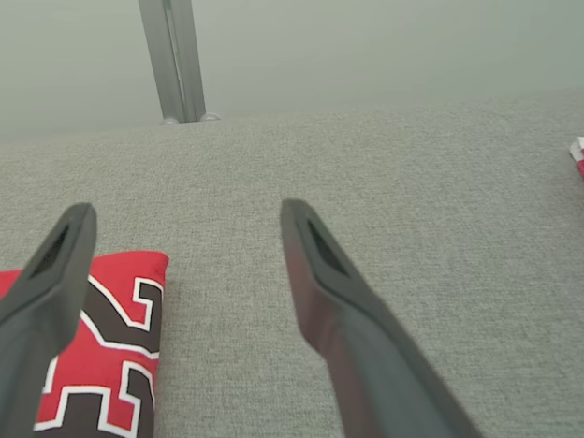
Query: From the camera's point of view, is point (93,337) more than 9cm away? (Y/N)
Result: Y
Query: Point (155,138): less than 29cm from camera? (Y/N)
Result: N
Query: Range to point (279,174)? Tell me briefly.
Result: It's roughly 35.1cm from the lens.
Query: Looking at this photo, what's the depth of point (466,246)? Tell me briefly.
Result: 29.2cm.
